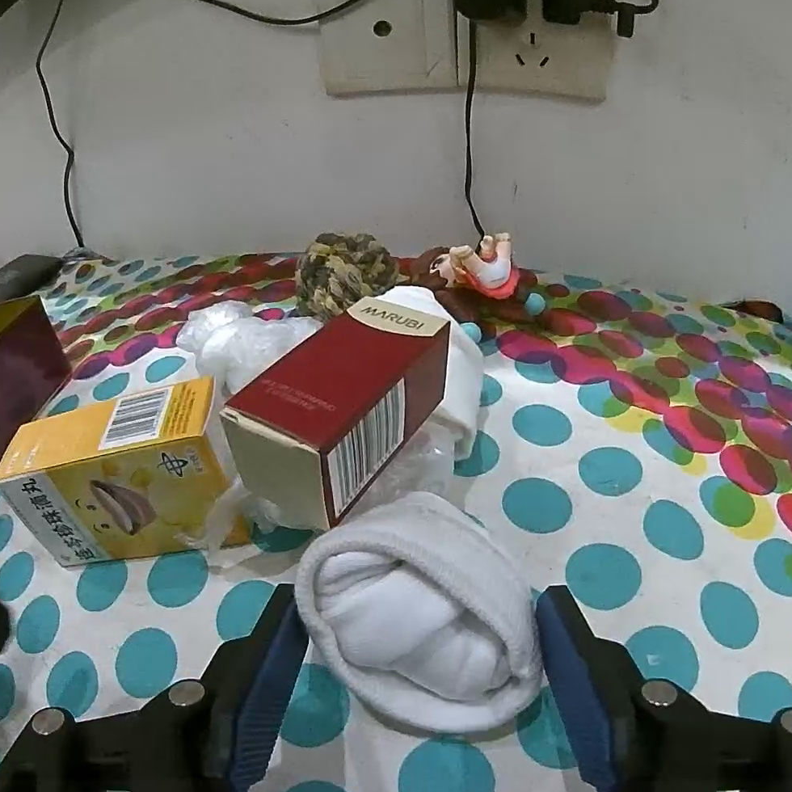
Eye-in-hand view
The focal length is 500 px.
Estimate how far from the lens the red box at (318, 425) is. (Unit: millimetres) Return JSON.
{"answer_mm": 106}

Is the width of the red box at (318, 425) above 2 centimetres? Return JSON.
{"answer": true}

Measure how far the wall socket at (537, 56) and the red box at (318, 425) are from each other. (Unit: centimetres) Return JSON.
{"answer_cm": 24.9}

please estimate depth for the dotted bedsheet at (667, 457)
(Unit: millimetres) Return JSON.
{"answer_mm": 181}

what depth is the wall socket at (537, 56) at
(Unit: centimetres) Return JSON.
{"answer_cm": 20.0}

